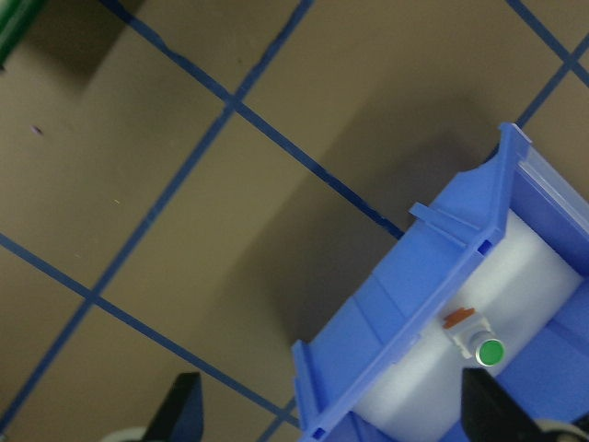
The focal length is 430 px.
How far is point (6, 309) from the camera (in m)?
0.431
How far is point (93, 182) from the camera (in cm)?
41.0
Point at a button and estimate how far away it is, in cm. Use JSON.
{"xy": [481, 348], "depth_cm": 41.8}
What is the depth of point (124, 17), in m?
0.378
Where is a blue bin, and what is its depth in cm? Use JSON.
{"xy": [404, 319], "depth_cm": 32.3}
